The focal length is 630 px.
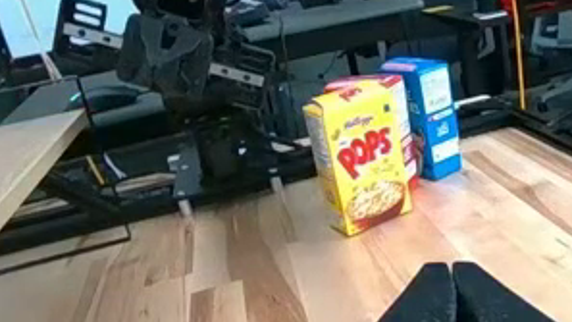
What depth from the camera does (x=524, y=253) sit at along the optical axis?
475 mm

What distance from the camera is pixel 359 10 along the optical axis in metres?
1.209

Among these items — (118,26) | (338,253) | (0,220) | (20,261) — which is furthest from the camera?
(20,261)

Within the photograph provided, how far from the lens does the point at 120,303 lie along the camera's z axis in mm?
575

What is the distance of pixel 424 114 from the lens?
25.53 inches

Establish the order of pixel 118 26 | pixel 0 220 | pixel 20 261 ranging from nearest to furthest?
1. pixel 0 220
2. pixel 118 26
3. pixel 20 261

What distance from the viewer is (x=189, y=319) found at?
516 mm

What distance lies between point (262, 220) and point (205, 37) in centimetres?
21.2

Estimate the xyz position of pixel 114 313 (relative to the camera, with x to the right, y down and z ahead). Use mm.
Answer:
(-141, 129, 557)

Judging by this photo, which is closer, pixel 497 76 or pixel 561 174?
pixel 561 174

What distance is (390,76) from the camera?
0.638m

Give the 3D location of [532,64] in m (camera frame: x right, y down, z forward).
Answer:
(1.358, -0.536, 3.293)

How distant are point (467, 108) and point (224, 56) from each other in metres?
0.393

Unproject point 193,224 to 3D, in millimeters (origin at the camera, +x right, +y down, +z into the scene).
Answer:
(-98, 70, 714)

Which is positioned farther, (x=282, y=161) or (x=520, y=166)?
(x=282, y=161)

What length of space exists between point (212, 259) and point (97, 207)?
0.219 meters

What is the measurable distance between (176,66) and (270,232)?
195mm

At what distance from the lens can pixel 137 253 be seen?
67.3 cm

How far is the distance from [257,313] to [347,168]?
0.525 ft

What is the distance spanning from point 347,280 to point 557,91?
320.8 cm

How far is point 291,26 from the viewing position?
1166 millimetres

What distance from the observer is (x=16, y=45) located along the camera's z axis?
288.4 centimetres

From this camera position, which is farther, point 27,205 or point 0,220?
point 27,205
